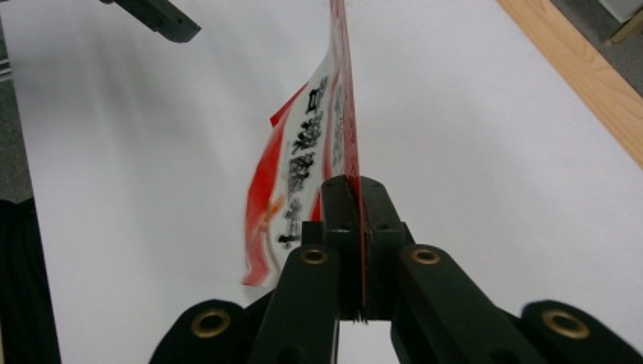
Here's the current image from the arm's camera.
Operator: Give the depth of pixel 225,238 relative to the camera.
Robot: 264 mm.
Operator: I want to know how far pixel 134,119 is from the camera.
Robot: 301 mm.
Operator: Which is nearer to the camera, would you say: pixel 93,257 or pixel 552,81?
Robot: Pixel 93,257.
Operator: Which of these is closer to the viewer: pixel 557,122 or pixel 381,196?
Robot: Pixel 381,196.
